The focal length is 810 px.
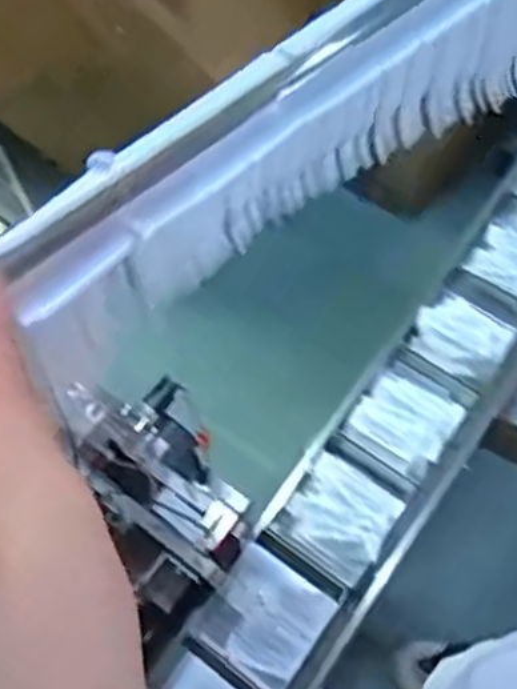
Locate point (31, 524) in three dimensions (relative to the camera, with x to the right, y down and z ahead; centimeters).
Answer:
(-4.4, 3.5, 16.3)

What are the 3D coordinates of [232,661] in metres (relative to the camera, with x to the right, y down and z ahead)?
(-0.033, 0.396, 1.066)

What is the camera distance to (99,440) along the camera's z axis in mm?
1009

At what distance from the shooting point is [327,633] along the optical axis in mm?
1051

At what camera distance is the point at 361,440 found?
107.3 centimetres

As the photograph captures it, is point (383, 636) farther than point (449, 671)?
Yes

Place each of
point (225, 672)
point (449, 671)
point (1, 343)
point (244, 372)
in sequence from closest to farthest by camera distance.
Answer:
point (1, 343) < point (449, 671) < point (225, 672) < point (244, 372)

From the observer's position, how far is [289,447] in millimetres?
1699

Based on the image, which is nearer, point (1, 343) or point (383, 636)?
point (1, 343)

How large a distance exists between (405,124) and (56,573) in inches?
7.08

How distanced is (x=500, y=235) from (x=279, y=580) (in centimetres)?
57.6

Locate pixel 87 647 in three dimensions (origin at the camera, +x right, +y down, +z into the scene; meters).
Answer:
(-0.032, 0.057, 0.160)

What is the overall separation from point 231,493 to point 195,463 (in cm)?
7.7

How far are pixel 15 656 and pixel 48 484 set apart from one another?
0.116 ft

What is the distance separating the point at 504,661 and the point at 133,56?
3.186 ft

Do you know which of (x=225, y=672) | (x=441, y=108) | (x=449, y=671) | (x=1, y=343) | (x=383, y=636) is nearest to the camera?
(x=1, y=343)

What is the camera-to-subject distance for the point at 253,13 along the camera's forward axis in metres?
1.195

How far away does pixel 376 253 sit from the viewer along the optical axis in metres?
1.495

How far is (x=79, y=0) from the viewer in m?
1.092

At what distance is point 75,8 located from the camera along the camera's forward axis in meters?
1.094

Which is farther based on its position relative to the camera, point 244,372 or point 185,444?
point 244,372

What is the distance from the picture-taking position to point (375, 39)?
21.4 centimetres

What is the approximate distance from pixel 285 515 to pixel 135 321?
26.36 inches
